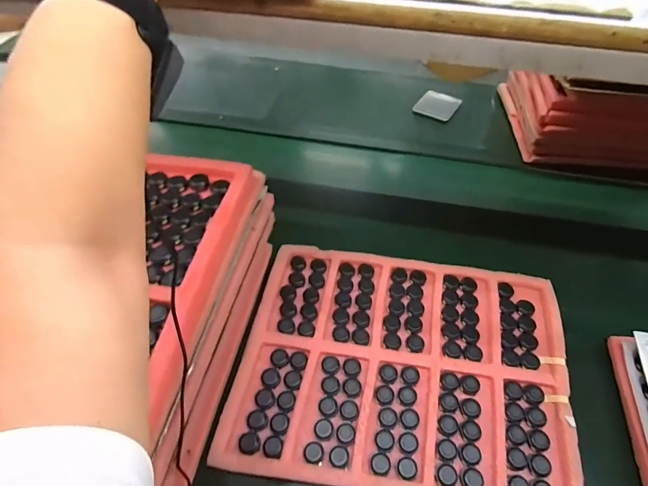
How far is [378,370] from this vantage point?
22.16 inches

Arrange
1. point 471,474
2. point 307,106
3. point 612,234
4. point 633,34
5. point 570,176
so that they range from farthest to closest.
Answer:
point 307,106
point 570,176
point 612,234
point 471,474
point 633,34

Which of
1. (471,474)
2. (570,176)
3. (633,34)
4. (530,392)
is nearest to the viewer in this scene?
(633,34)

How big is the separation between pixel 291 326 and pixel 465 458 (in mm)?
325

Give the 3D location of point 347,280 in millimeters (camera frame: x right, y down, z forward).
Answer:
(44, 68, 664)

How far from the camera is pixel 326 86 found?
1.297 metres

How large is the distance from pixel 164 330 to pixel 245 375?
7.57 inches

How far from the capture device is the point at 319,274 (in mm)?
674

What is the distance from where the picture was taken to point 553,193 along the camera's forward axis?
892 mm

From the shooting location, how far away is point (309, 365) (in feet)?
1.885

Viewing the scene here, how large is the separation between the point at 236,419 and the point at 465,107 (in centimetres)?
102.9

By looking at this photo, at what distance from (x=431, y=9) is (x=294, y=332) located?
1.557 feet

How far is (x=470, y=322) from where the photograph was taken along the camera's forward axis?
59.8 centimetres

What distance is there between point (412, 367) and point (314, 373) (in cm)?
15.4

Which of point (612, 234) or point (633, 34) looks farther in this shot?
point (612, 234)

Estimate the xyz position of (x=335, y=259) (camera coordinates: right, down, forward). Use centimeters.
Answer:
(2.3, 3.1, 68.7)

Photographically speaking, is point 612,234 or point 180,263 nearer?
point 180,263

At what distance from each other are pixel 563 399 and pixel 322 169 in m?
0.734

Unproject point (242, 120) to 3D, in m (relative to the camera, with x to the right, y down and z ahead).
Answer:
(-0.212, -0.322, 1.014)

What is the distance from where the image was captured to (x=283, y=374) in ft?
1.873

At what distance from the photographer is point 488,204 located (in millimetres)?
950

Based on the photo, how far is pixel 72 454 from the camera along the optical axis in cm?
15.2
